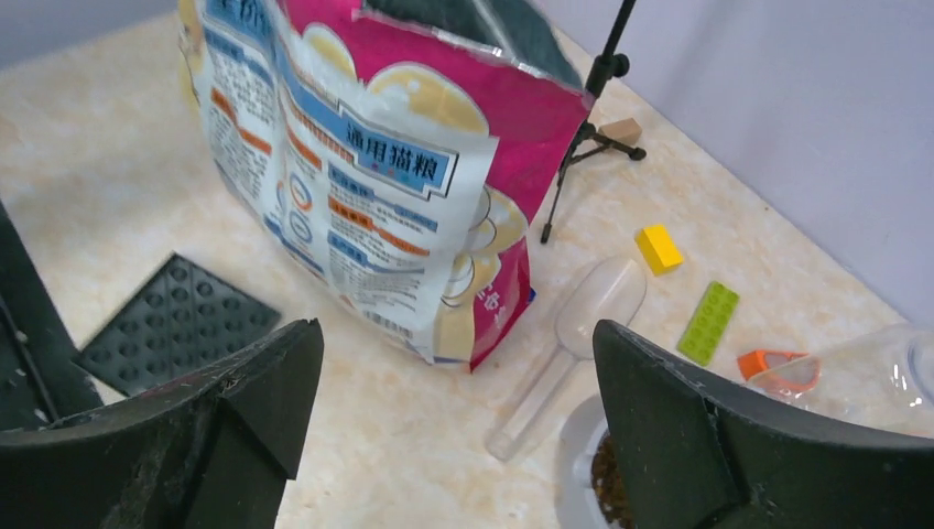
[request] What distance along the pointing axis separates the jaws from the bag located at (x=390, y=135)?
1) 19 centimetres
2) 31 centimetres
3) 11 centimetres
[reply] 3)
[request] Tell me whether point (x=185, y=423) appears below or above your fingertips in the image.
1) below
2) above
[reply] 1)
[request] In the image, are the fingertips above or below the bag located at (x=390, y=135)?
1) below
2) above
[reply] 1)
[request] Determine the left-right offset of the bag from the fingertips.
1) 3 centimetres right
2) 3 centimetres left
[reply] 2)
